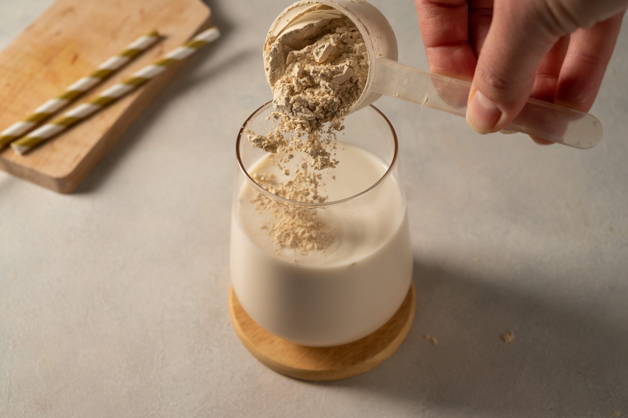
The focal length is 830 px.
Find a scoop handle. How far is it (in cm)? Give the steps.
Pixel: (458, 97)
Opposite edges: (375, 74), (601, 136)
Size in pixels = sqrt((601 - 375)**2 + (136 - 74)**2) = 234 px
Actual size ~ 9.8 cm
Depth = focal length * actual size / size in pixels = 830 * 9.8 / 234 = 34.8 cm
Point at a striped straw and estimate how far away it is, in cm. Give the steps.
Pixel: (114, 93)
Opposite edges: (14, 149), (218, 31)
Size in pixels = sqrt((218 - 14)**2 + (149 - 31)**2) = 236 px
Actual size ~ 15.3 cm
Depth = focal length * actual size / size in pixels = 830 * 15.3 / 236 = 53.8 cm
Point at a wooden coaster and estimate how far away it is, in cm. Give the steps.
Pixel: (323, 356)
Opposite edges: (244, 345), (402, 341)
Size in pixels = sqrt((402 - 244)**2 + (345 - 341)**2) = 158 px
Actual size ~ 8.0 cm
Depth = focal length * actual size / size in pixels = 830 * 8.0 / 158 = 42.0 cm
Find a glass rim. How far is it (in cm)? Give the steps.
Pixel: (313, 204)
Opposite edges: (238, 163), (394, 167)
Size in pixels = sqrt((394 - 238)**2 + (167 - 163)**2) = 156 px
Actual size ~ 6.6 cm
Depth = focal length * actual size / size in pixels = 830 * 6.6 / 156 = 35.1 cm
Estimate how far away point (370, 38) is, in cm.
33.9
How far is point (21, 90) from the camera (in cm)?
55.3
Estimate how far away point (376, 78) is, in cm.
34.6
